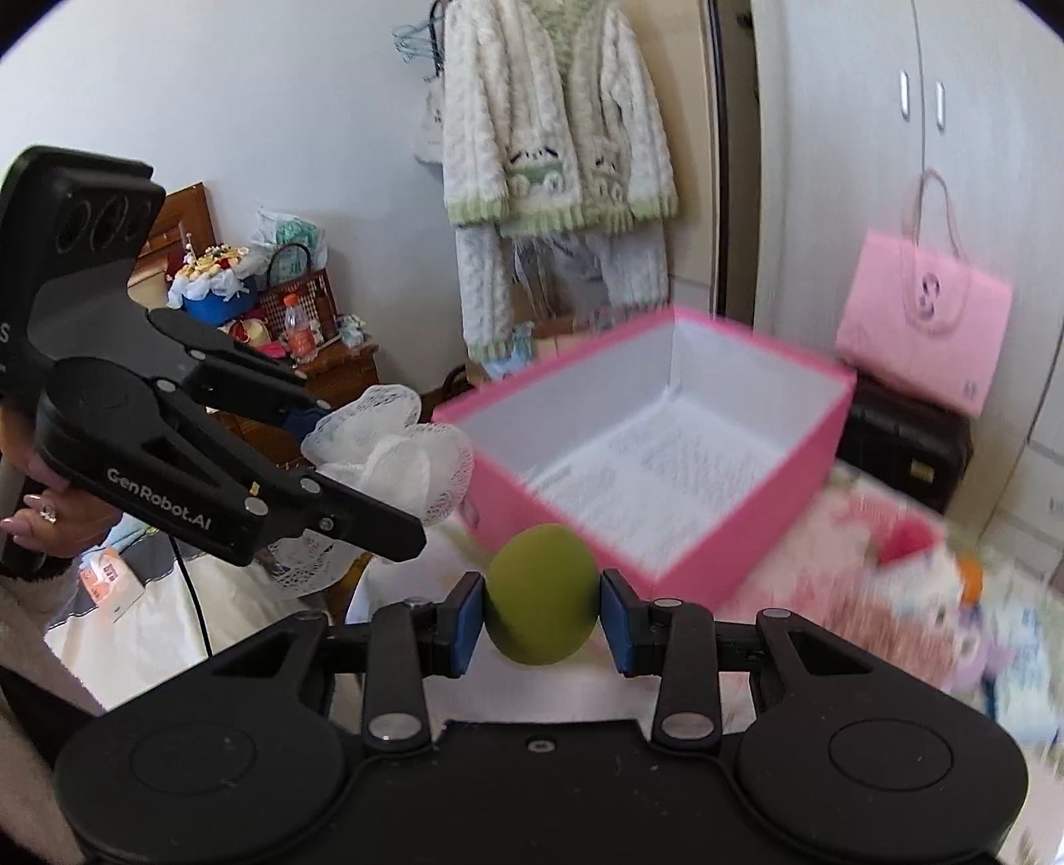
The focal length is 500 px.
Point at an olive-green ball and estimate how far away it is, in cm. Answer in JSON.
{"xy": [540, 611], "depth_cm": 12.6}
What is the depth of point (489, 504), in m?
0.33
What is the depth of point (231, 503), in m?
0.10
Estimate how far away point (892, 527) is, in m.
0.36
